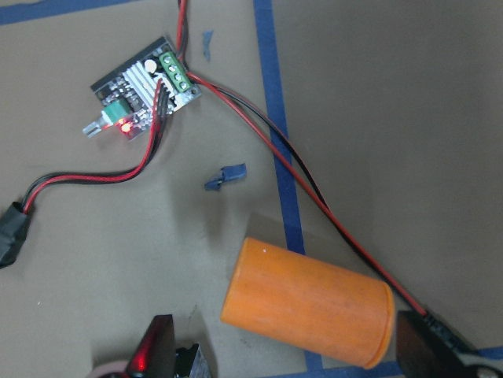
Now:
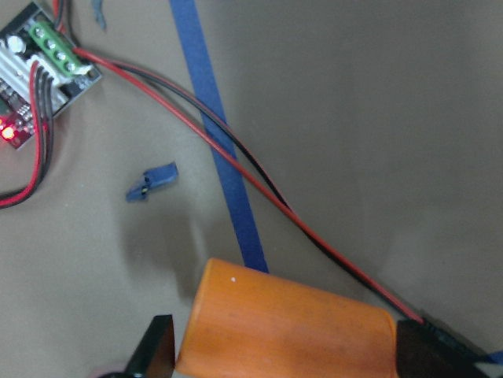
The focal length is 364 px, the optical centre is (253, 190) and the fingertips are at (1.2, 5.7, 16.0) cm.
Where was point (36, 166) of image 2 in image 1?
[146, 154]
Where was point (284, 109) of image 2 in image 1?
[332, 133]
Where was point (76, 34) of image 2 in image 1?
[187, 61]
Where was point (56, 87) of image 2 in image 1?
[169, 99]
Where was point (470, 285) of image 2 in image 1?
[467, 289]
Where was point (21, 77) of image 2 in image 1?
[145, 88]
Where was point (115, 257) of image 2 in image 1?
[188, 231]
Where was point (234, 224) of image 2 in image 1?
[283, 216]
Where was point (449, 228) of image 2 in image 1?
[453, 240]
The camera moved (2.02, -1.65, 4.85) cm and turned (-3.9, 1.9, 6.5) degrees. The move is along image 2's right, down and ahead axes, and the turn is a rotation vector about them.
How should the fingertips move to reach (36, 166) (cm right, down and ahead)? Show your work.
In image 1: (146, 154)
Lens distortion: small
Corrected for the turn = (146, 154) rotated by (3.9, -1.9, -6.5) degrees = (127, 142)
Disparity in x = 127 - 36 = 91 px
Pixels from centre = 127 - 253 = -126 px
Depth = (focal length * move right - pixels from centre * move ahead) / disparity = (364 * 2.02 - (-126) * 4.85) / 91 = (735.28 - (-611.1)) / 91 = 1346.38 / 91 = 14.8 cm
Right of the camera = (x - centre x) * depth / focal length = (36 - 253) * 14.8 / 364 = -8.8 cm
Down from the camera = (y - centre y) * depth / focal length = (166 - 190) * 14.8 / 364 = -1.0 cm
From the fingertips = (right, down, depth) - fingertips = (-8.8, -1.0, 14.8) - (1.2, 5.7, 16.0) = (-10.0, -6.7, -1.2) cm
Is that point where the fingertips would close? no
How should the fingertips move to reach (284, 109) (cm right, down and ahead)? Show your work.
In image 1: (332, 133)
Lens distortion: small
Corrected for the turn = (332, 133) rotated by (3.9, -1.9, -6.5) degrees = (312, 100)
Disparity in x = 312 - 284 = 28 px
Pixels from centre = 312 - 253 = 59 px
Depth = (focal length * move right - pixels from centre * move ahead) / disparity = (364 * 2.02 - 59 * 4.85) / 28 = (735.28 - 286.15) / 28 = 449.13 / 28 = 16.0 cm
Right of the camera = (x - centre x) * depth / focal length = (284 - 253) * 16.0 / 364 = 1.4 cm
Down from the camera = (y - centre y) * depth / focal length = (109 - 190) * 16.0 / 364 = -3.6 cm
From the fingertips = (right, down, depth) - fingertips = (1.4, -3.6, 16.0) - (1.2, 5.7, 16.0) = (0.2, -9.3, 0.0) cm
Is that point where the fingertips would close? no
